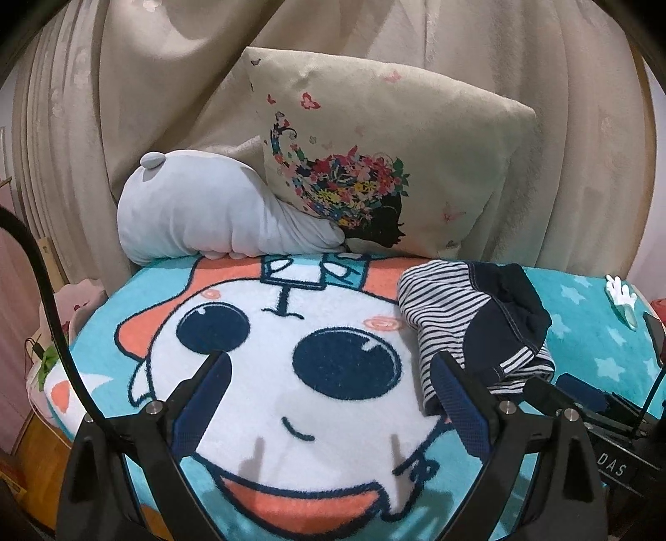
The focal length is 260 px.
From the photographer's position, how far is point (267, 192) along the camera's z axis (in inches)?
14.63

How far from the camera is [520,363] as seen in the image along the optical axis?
0.166 m

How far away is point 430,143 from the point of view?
238 mm

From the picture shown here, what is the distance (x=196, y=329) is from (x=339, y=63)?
1.166 ft

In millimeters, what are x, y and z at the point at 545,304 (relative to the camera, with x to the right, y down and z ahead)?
(316, 38, 277)

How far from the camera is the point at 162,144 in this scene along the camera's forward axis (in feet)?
1.322

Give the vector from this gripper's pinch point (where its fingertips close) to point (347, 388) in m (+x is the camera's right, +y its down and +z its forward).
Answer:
(0.015, 0.062, 0.080)

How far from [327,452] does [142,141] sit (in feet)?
1.996

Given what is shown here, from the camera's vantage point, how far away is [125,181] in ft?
1.355

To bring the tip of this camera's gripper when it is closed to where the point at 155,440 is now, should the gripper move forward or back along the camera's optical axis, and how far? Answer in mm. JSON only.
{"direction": "back", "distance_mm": 81}

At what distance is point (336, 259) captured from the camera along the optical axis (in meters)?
0.388

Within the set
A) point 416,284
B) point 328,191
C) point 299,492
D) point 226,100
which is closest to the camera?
point 299,492

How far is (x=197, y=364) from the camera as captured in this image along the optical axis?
23.0 centimetres

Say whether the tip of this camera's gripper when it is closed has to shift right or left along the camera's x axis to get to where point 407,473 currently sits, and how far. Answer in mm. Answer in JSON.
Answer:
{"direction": "right", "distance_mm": 57}

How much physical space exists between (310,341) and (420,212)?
0.210 meters

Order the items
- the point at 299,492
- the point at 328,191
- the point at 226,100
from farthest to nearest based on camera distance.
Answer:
1. the point at 226,100
2. the point at 328,191
3. the point at 299,492

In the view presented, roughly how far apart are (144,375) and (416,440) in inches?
10.86

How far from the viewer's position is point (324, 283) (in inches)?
13.53

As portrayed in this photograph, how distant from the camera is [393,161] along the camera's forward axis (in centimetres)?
26.2

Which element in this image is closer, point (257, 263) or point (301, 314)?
point (301, 314)

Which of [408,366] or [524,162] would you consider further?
[524,162]

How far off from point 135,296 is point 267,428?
0.321m

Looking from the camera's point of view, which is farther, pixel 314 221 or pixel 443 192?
pixel 314 221

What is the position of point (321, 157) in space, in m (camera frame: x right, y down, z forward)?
(-0.011, -0.146, 0.285)

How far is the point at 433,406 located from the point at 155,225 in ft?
1.484

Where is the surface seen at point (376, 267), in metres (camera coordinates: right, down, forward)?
(0.065, -0.017, 0.365)

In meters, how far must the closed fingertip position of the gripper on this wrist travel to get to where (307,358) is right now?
0.121
